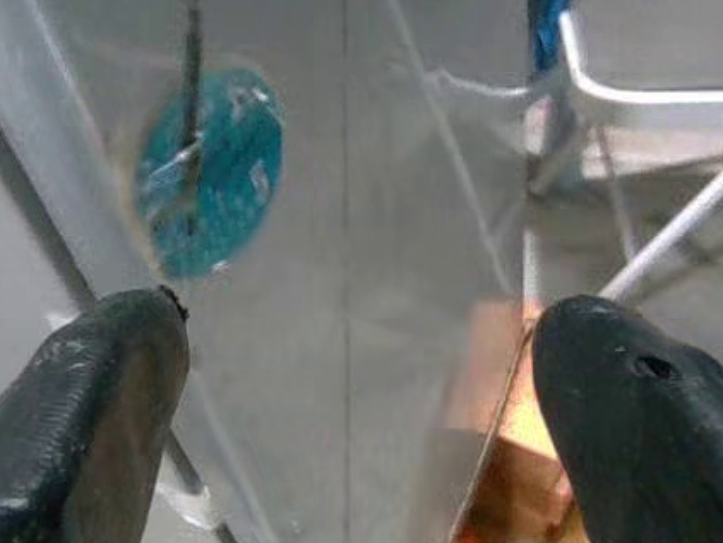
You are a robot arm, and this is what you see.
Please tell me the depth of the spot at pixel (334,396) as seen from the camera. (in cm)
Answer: 36.0 centimetres.
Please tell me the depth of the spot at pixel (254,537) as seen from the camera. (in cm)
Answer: 32.9 centimetres.
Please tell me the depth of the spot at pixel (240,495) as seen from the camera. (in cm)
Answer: 30.3 centimetres.
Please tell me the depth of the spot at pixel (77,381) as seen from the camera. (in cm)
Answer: 6.8 centimetres.
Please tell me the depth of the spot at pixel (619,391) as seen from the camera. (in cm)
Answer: 7.9 centimetres.
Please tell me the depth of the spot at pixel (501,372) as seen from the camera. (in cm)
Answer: 75.2 centimetres.
